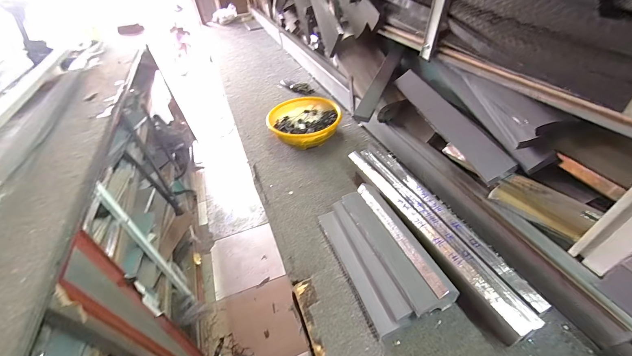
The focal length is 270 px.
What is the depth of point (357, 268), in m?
0.517
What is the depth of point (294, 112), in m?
0.829
